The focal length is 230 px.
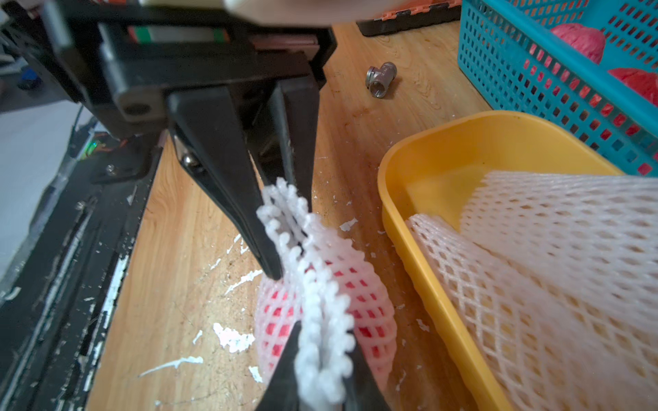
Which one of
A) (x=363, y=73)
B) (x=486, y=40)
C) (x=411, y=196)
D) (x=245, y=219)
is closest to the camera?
(x=245, y=219)

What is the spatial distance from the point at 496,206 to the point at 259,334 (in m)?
0.19

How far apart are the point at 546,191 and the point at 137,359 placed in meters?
0.34

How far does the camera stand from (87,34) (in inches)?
2.57

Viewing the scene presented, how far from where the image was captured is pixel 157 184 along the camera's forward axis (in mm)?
292

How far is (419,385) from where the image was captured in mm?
166

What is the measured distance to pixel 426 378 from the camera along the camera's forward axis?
168 mm

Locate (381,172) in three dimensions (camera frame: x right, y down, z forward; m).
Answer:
(0.048, -0.021, 0.186)

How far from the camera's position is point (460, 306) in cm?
14.4

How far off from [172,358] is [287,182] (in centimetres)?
18.9

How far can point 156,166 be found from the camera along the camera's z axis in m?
0.31

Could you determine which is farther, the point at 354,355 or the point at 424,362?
the point at 424,362

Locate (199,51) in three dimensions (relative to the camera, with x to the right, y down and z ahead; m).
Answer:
(-0.042, -0.048, 0.079)

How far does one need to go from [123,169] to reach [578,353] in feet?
1.47

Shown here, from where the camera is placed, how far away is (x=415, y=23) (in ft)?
1.39

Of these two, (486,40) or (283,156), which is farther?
(486,40)

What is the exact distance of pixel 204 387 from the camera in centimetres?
17.8
